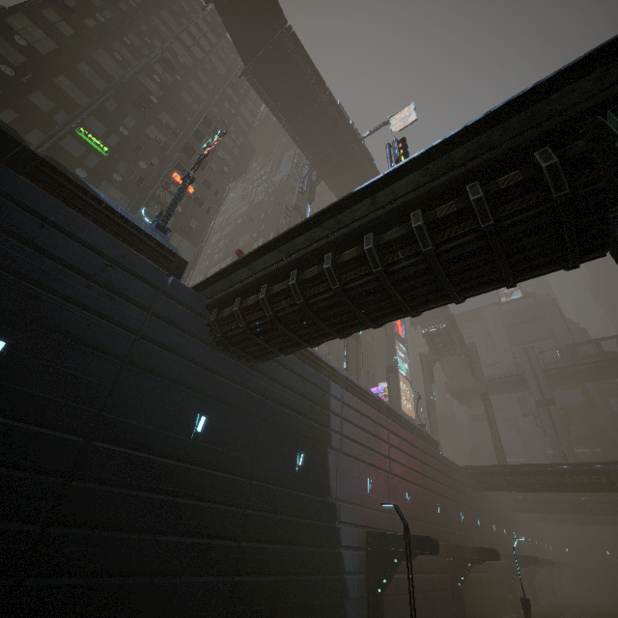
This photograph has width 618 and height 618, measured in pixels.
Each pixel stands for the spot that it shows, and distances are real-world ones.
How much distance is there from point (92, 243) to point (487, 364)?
238ft

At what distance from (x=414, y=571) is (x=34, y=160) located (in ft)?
89.7

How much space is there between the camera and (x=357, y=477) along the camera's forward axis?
17703mm

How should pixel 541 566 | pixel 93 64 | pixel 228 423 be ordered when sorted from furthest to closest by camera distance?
pixel 541 566, pixel 93 64, pixel 228 423

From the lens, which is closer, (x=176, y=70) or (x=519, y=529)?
(x=176, y=70)

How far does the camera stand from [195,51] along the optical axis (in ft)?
116

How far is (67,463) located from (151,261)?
6.98m

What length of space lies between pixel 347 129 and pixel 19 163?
2973cm

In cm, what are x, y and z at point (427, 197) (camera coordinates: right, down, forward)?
(296, -279, 773)

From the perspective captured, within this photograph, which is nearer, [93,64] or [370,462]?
[370,462]

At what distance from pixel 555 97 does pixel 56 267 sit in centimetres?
1291

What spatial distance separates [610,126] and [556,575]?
85683 millimetres

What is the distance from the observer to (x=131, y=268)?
1058 cm

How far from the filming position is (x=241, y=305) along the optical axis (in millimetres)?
11133

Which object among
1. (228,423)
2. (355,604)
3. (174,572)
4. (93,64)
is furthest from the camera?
(93,64)

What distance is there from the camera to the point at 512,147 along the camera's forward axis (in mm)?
6734

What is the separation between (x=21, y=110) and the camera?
20.0 meters

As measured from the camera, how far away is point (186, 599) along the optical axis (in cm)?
883

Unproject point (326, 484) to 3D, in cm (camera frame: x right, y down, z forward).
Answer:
(89, 875, 1542)

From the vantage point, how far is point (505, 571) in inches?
1316

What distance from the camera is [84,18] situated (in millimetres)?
24297

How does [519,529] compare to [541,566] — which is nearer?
[541,566]

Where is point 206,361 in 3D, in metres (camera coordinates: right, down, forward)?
(-3.93, 2.01, 11.80)
